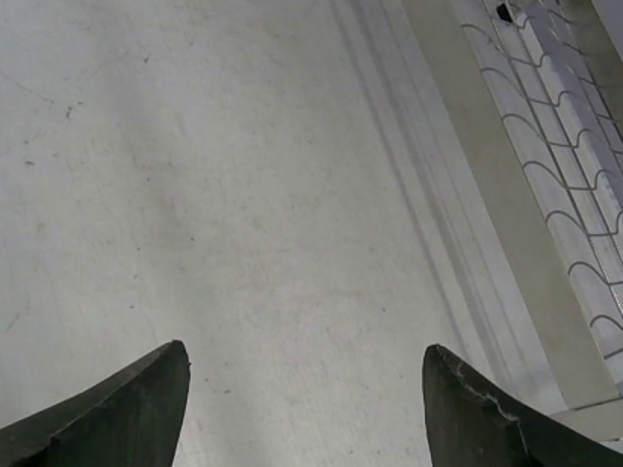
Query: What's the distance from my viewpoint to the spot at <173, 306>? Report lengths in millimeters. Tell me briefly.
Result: In camera coordinates, the spot at <173, 306> has a depth of 249 millimeters.
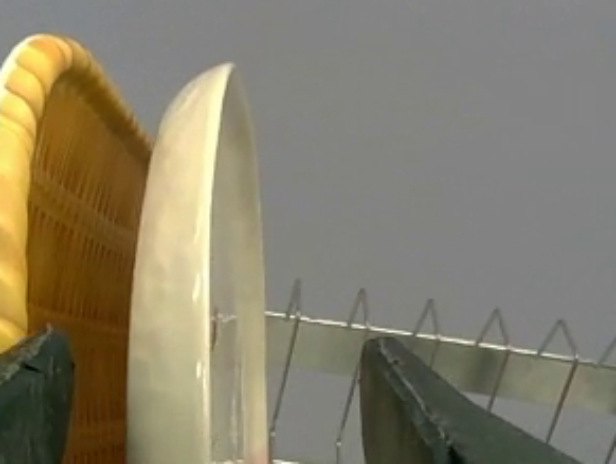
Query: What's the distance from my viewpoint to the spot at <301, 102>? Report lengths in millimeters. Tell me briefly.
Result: In camera coordinates, the spot at <301, 102> has a depth of 438 millimeters.
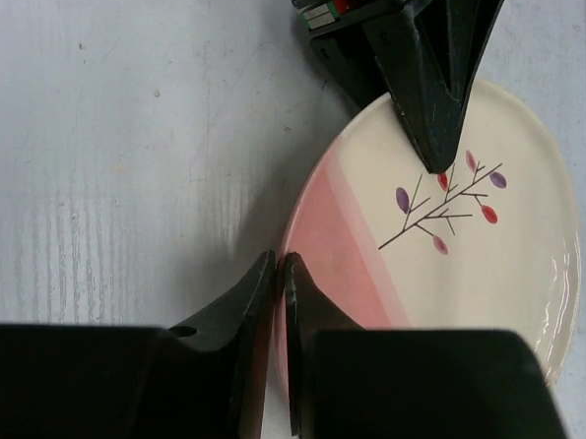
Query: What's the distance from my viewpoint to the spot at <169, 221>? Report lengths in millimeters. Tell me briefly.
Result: In camera coordinates, the spot at <169, 221> has a depth of 183 millimeters.
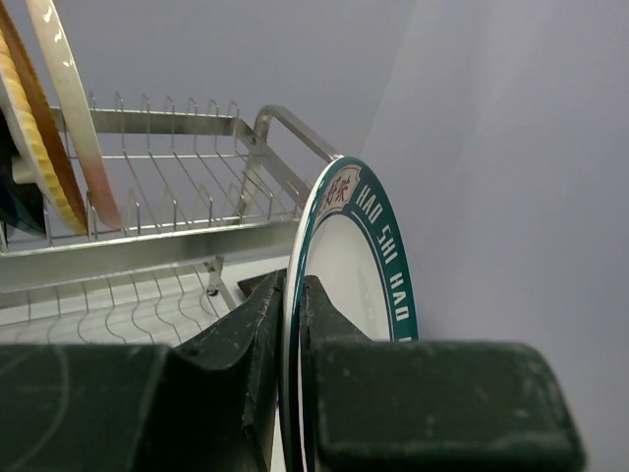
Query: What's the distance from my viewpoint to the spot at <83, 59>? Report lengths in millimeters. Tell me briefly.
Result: In camera coordinates, the spot at <83, 59> has a depth of 507 millimeters.
